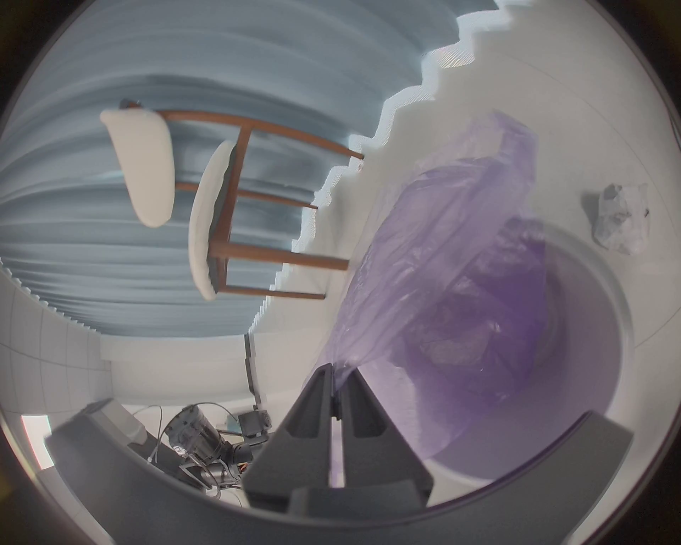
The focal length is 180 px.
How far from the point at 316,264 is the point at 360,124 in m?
0.453

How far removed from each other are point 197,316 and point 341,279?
178.0cm

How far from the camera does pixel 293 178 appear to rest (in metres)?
0.683

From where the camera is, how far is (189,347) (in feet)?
7.922

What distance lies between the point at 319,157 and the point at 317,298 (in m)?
0.528

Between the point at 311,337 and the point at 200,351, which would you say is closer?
the point at 311,337

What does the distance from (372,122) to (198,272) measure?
1.995 ft

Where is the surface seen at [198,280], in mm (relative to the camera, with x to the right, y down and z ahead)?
(-257, 13, 283)

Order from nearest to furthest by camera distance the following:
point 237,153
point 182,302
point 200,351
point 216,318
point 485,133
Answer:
point 485,133 → point 237,153 → point 182,302 → point 216,318 → point 200,351

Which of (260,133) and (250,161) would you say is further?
(250,161)

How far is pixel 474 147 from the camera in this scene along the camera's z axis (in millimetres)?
278

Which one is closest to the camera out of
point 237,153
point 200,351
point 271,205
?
point 237,153

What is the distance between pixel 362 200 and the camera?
0.582m

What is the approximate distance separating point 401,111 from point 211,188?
0.559 m

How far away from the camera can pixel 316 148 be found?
509 mm

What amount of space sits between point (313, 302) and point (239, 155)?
2.148 ft

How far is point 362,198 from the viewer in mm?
583

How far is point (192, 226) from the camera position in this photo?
231 millimetres

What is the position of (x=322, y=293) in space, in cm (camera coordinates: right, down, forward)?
(-7.4, 8.8, 77.9)

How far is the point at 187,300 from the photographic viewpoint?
1.208 metres

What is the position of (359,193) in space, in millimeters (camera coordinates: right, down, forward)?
(66, -271, 597)

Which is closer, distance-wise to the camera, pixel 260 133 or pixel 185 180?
pixel 260 133

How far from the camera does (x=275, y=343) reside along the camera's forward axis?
143.0cm
